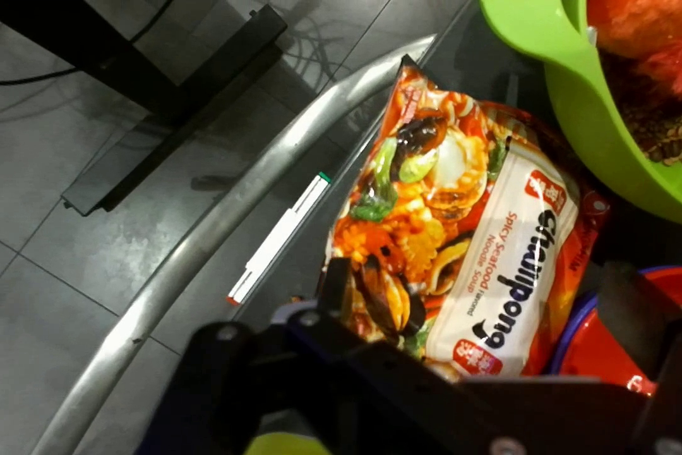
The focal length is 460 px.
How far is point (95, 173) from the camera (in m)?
0.956
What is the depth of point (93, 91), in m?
1.008
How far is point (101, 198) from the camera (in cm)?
96.1
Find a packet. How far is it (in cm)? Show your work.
Location: (464, 232)
Edge pixels: (353, 188), (578, 283)
Span in pixels = √((578 - 353)² + (283 - 188)²) = 244 px
Real span ≈ 12.5 cm
Distance = focal length · real span / span in pixels = 460 · 12.5 / 244 = 23.6 cm
